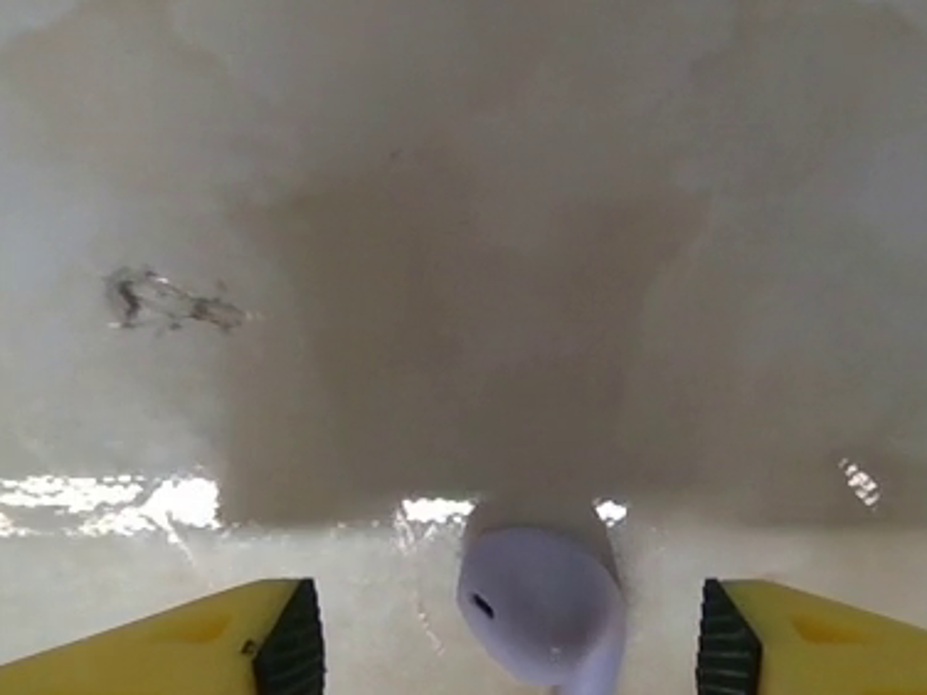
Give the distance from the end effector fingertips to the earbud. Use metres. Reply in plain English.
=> The fingertips are 0.008 metres from the earbud.
